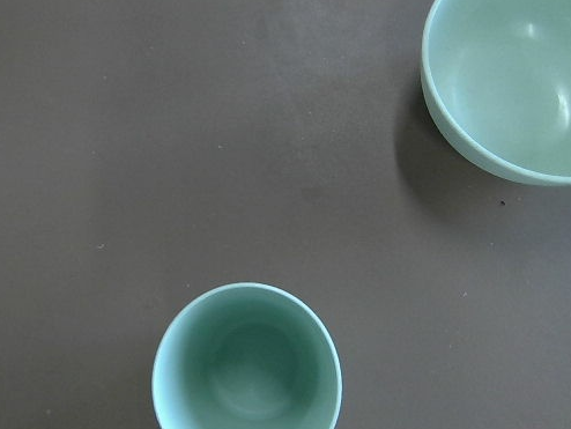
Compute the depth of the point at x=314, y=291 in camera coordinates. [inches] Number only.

12.0

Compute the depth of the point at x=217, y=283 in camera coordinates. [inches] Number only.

12.0

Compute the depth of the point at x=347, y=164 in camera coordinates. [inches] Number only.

12.6

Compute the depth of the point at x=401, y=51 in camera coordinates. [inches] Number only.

13.2

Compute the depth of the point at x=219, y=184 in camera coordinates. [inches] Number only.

12.5

